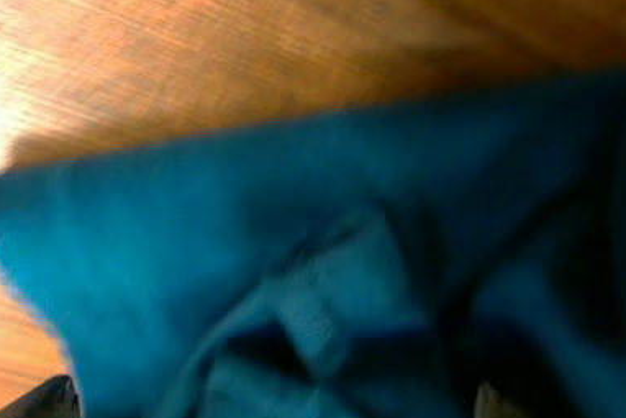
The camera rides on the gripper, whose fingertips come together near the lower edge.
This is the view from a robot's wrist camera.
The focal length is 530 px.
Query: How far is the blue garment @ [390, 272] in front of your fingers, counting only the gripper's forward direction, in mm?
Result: About 38 mm.
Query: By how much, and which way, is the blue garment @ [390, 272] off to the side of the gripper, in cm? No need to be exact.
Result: It comes to 3 cm to the right.
